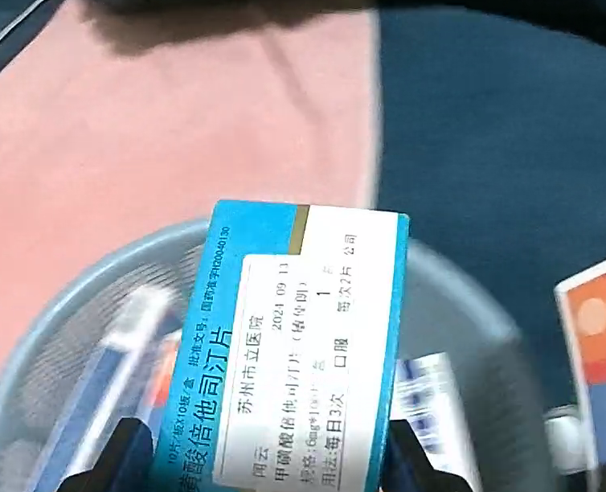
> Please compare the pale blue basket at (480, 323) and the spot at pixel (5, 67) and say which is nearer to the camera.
the pale blue basket at (480, 323)
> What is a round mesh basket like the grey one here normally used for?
It is normally used for holding and storing small items.
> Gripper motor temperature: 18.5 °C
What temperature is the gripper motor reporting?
The gripper motor is reporting 18.5 °C.
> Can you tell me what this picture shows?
A gripper holds a blue and white box with Chinese text and a printed label above a round grey basket that has other packages in it.
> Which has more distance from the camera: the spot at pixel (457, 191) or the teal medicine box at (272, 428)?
the spot at pixel (457, 191)
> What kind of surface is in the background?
Pink and dark blue fabric
